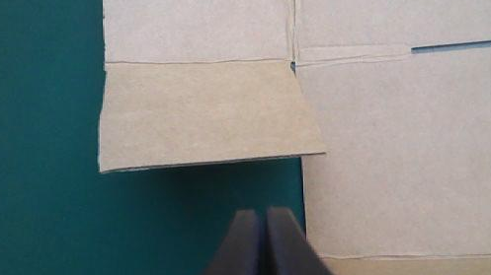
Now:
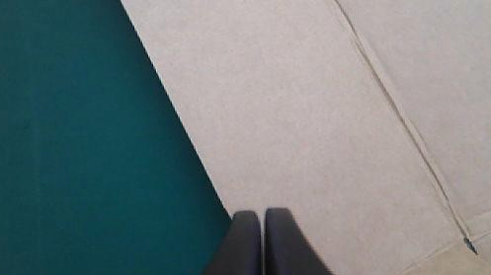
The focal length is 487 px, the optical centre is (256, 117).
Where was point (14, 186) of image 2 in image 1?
out of view
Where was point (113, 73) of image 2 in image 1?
[74, 78]
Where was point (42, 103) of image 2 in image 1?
[0, 109]
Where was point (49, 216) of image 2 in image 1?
[7, 225]
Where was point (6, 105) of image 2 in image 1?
out of view
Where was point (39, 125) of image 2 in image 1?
out of view
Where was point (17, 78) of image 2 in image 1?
out of view
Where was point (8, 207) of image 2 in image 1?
out of view
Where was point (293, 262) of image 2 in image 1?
on the gripper
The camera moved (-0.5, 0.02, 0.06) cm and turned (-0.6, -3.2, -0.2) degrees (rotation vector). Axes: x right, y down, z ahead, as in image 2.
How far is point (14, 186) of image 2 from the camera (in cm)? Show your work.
Match in image 1: out of view, so can't triangulate
Depth ≈ 29.4 cm
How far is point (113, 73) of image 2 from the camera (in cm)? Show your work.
Match in image 1: (74, 78)
Lens distortion: small
With the camera's turn undone = (74, 78) rotated by (0.6, 3.2, 0.2) degrees = (104, 73)
Parallax in x = 104 - 113 = -9 px, too small to triangulate
Depth ≈ 28.6 cm
